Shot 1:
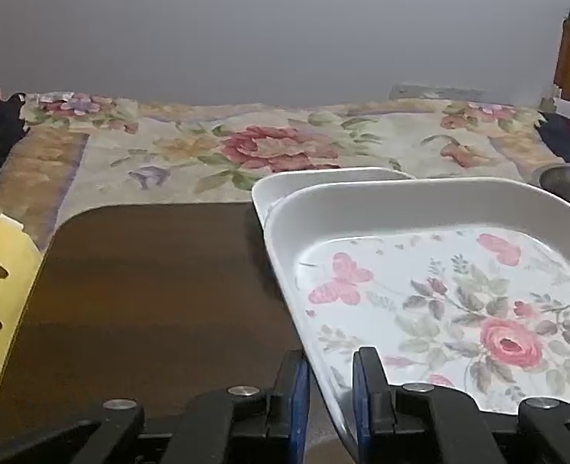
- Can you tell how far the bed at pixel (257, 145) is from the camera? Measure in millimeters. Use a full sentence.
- The camera is separated from the bed at pixel (257, 145) by 1283 mm.
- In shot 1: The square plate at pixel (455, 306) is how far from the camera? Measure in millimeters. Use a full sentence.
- The distance between the lens and the square plate at pixel (455, 306) is 200 mm.
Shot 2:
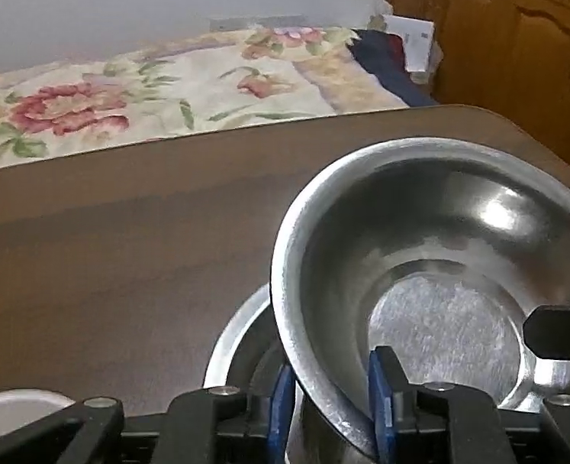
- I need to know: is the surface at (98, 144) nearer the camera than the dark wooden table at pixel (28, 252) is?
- Nope.
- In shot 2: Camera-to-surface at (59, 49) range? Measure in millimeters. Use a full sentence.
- The camera sees the surface at (59, 49) at a depth of 1981 mm.
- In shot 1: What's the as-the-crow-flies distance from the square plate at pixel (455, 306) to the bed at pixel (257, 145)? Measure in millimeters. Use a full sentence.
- The actual distance between the square plate at pixel (455, 306) and the bed at pixel (257, 145) is close to 1112 mm.
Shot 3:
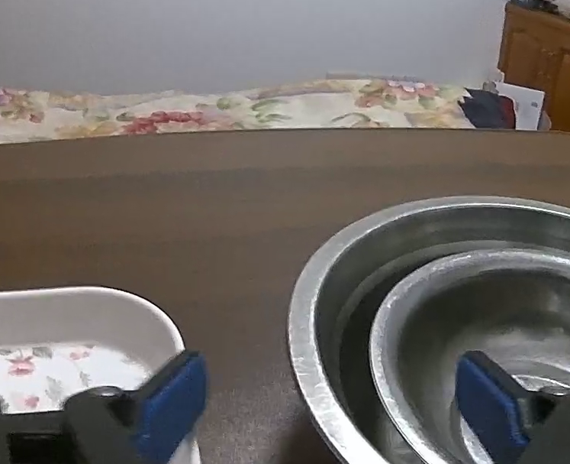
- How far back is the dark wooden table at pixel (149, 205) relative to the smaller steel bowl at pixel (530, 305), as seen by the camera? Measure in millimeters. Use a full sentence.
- How much farther the dark wooden table at pixel (149, 205) is than the smaller steel bowl at pixel (530, 305) from the camera: 141 mm.
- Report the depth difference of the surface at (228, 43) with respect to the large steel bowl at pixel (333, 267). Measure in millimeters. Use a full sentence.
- The extra depth of the surface at (228, 43) over the large steel bowl at pixel (333, 267) is 1936 mm.
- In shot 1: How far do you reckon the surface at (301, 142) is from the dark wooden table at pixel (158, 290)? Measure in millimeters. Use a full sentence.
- Between the surface at (301, 142) and the dark wooden table at pixel (158, 290), the distance is 972 mm.
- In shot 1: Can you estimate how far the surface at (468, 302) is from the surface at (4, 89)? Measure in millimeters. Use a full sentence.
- The actual distance between the surface at (4, 89) and the surface at (468, 302) is close to 2346 mm.
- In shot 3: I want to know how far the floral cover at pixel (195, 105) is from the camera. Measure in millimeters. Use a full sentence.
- Looking through the camera, the floral cover at pixel (195, 105) is about 1383 mm away.
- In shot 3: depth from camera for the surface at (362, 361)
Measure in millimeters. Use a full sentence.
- The surface at (362, 361) appears at a camera distance of 169 mm.
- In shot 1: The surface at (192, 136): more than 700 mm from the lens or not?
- Yep.
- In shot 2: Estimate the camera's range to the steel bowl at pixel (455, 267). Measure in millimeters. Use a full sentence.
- The z-distance from the camera to the steel bowl at pixel (455, 267) is 209 mm.
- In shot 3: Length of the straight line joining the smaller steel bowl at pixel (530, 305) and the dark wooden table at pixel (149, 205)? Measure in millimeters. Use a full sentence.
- Taking depth into account, the smaller steel bowl at pixel (530, 305) and the dark wooden table at pixel (149, 205) are 232 mm apart.
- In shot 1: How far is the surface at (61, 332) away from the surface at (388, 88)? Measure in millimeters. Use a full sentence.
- The estimated distance from the surface at (388, 88) to the surface at (61, 332) is 2114 mm.
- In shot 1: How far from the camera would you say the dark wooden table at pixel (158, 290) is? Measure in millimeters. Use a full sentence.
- The camera sees the dark wooden table at pixel (158, 290) at a depth of 376 mm.
